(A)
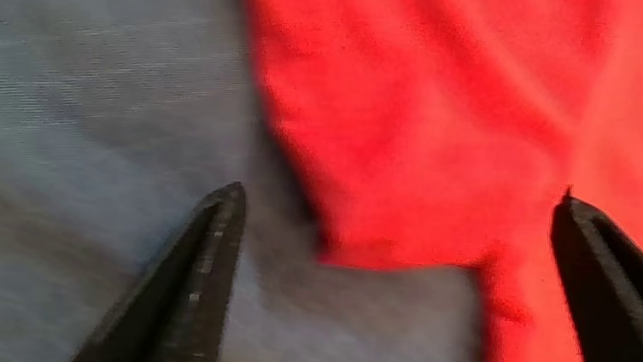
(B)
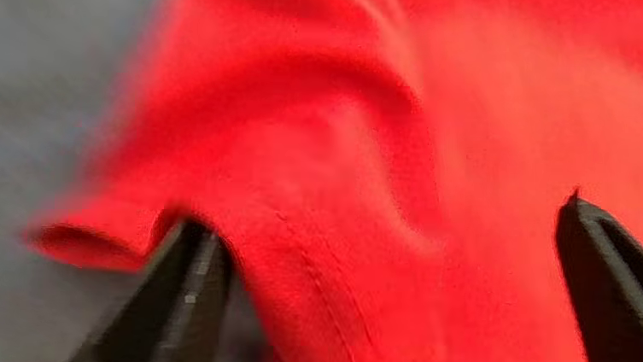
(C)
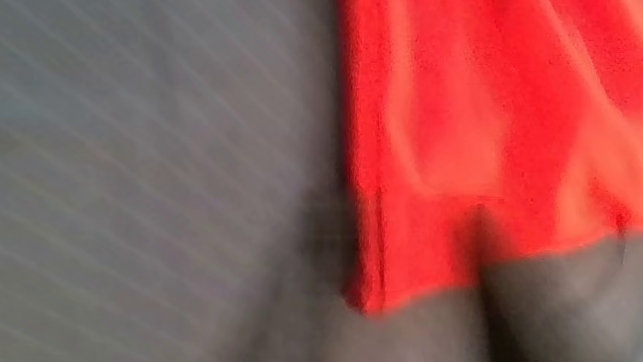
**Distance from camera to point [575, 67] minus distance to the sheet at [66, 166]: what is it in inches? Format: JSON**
{"result_in": 1.7}

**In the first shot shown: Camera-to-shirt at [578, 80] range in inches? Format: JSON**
{"result_in": 6.8}

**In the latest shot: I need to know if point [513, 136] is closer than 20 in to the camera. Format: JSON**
{"result": true}

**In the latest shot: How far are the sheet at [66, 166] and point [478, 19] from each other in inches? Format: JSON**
{"result_in": 4.4}

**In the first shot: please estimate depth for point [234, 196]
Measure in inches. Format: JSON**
{"result_in": 4.5}

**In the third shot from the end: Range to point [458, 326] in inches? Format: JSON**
{"result_in": 6.0}

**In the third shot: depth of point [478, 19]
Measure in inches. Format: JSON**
{"result_in": 6.2}

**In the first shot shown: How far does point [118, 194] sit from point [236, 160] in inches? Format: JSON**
{"result_in": 1.0}

